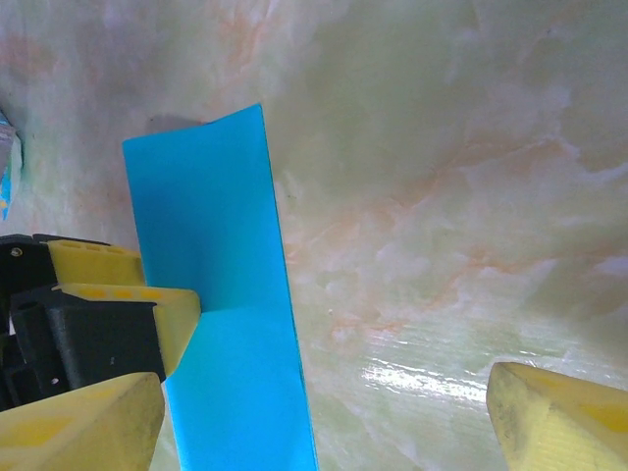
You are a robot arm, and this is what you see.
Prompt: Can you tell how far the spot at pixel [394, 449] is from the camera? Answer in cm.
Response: About 15.2 centimeters.

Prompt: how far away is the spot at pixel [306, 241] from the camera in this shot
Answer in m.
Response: About 0.161 meters.

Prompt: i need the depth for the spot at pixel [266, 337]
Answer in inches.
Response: About 7.2 inches.

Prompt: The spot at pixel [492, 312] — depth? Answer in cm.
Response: About 12.0 centimeters.

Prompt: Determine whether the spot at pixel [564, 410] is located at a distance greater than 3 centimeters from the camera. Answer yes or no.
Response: Yes.

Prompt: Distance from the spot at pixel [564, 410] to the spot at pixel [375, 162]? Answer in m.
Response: About 0.092 meters.

